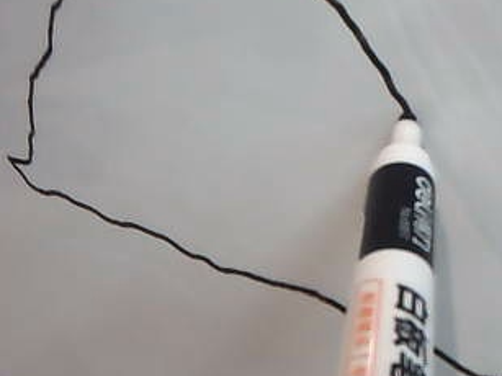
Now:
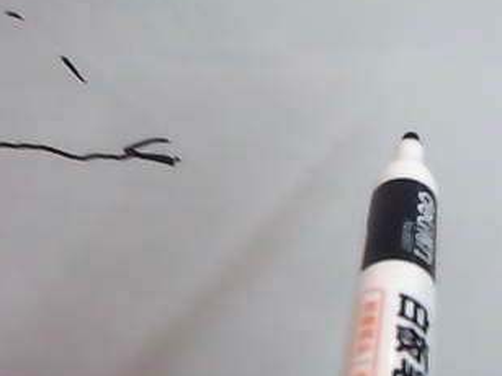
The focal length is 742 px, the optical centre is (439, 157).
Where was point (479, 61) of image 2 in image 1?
out of view
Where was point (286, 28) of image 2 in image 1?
out of view
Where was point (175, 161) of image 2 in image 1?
out of view
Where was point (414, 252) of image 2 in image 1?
moved
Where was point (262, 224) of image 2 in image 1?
out of view
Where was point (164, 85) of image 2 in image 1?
out of view
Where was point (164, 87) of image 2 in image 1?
out of view
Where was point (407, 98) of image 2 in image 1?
out of view
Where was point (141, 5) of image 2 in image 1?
out of view
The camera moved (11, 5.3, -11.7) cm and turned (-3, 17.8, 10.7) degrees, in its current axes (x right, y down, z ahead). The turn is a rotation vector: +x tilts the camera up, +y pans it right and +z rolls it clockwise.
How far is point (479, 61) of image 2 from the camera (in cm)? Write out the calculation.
In image 1: out of view, so can't triangulate
Depth ≈ 27.7 cm
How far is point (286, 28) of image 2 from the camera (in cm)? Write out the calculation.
In image 1: out of view, so can't triangulate
Depth ≈ 28.1 cm
